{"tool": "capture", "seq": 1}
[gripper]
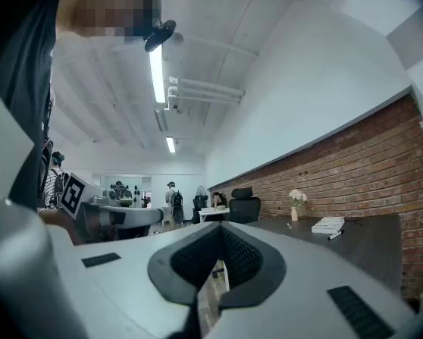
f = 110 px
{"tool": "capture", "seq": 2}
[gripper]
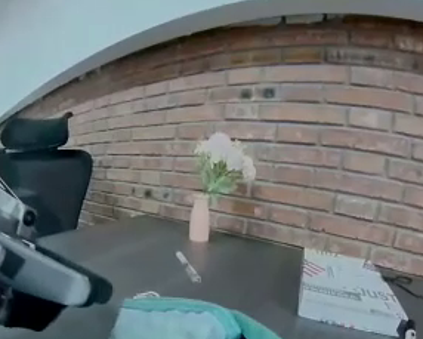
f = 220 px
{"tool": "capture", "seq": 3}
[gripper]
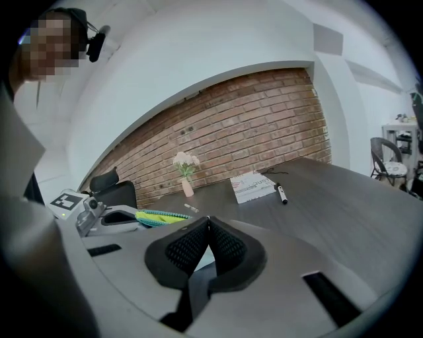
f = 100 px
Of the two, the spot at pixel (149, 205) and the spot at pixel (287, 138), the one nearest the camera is the spot at pixel (287, 138).
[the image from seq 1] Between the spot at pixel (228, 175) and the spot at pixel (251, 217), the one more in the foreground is the spot at pixel (251, 217).
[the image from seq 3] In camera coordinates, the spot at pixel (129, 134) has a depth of 84 cm.
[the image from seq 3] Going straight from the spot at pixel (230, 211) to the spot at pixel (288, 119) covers 73 cm.
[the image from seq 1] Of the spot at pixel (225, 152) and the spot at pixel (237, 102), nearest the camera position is the spot at pixel (237, 102).
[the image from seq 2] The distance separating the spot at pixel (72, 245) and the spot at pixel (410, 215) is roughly 91 cm.
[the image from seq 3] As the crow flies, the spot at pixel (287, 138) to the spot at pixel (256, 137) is 23 cm.
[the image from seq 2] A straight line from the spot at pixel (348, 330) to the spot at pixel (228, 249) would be 36 cm long.
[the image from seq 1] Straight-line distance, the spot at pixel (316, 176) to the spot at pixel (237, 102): 192 cm.
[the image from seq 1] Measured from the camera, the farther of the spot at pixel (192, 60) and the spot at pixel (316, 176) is the spot at pixel (192, 60).
